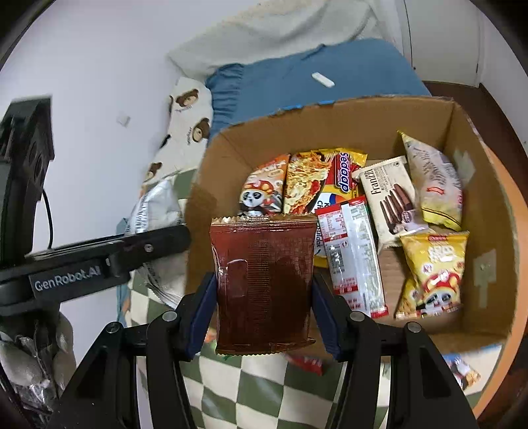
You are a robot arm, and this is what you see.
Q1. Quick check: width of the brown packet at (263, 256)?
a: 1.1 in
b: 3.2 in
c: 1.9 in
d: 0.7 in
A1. c: 1.9 in

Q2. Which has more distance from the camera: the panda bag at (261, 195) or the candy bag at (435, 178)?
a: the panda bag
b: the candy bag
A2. a: the panda bag

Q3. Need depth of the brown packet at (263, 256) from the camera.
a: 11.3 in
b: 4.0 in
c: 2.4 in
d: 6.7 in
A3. b: 4.0 in

